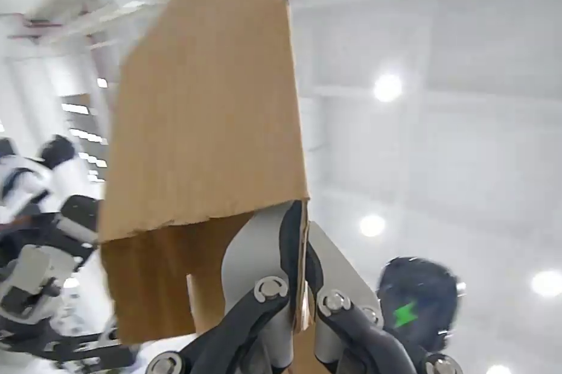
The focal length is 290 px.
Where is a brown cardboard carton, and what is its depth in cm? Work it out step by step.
Location: (206, 147)
Edges: (108, 160), (300, 140)
Size in pixels = sqrt((300 - 108)^2 + (160 - 140)^2) = 193 px
Real size ≈ 7.9 cm
Depth = focal length * real size / size in pixels = 290 * 7.9 / 193 = 11.9 cm
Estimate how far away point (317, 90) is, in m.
5.241
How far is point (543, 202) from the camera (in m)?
3.941
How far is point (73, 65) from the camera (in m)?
7.150
